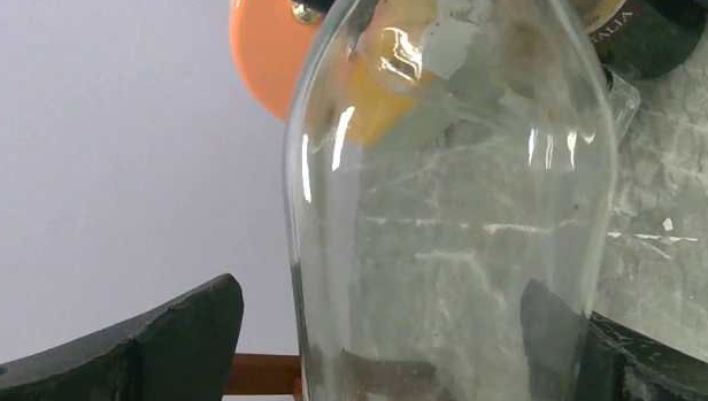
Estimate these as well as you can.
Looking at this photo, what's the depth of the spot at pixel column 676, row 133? 31.7 cm.
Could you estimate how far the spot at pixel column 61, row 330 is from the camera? 55.9 cm.
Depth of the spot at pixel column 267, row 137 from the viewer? 65.8 cm.
